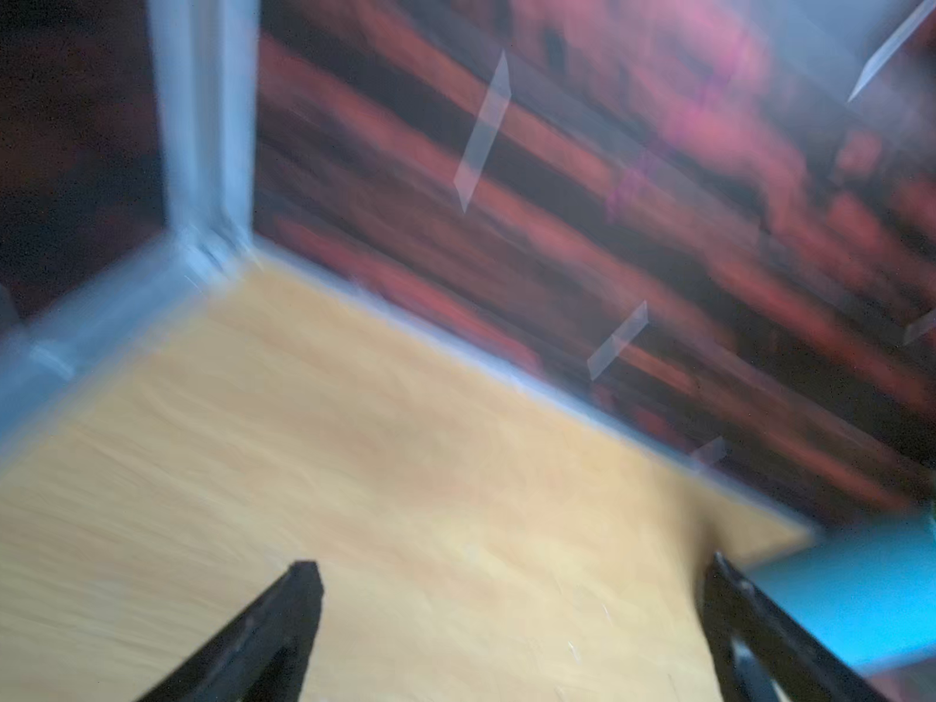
Question: Relative to the hand, does the blue vase fall on the left or right?
Answer: Right

Question: how far in front of the tool tip is the blue vase, along the approach
Answer: Roughly 12.0 cm

Question: Vertically, in the gripper's view, how far is the blue vase from the jaws' center line?
Answer: 18.5 cm down

